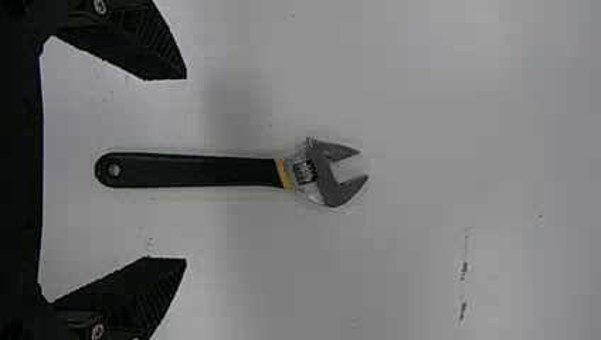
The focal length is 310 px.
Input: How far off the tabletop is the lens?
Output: ~23.1 centimetres
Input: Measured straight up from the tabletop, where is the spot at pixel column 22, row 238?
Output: ~11.7 centimetres
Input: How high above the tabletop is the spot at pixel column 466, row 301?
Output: ~0.0 centimetres
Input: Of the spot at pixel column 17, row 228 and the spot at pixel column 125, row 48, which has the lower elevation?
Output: the spot at pixel column 125, row 48
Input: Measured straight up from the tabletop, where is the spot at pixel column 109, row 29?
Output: ~7.1 centimetres
